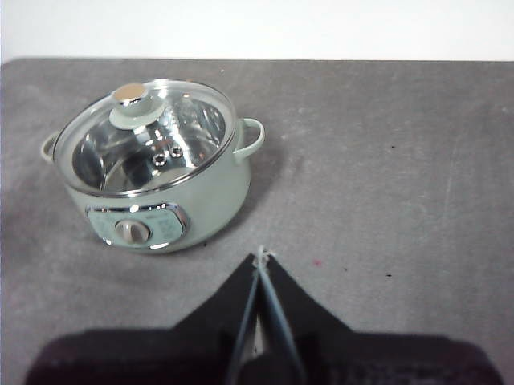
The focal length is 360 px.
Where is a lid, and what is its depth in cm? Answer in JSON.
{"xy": [152, 134], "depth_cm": 53.3}
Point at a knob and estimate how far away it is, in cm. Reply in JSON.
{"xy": [131, 230], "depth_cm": 41.6}
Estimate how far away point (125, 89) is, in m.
0.435
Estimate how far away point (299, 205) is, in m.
0.537
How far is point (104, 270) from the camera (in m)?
0.497
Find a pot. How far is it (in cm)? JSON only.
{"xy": [150, 162], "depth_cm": 54.6}
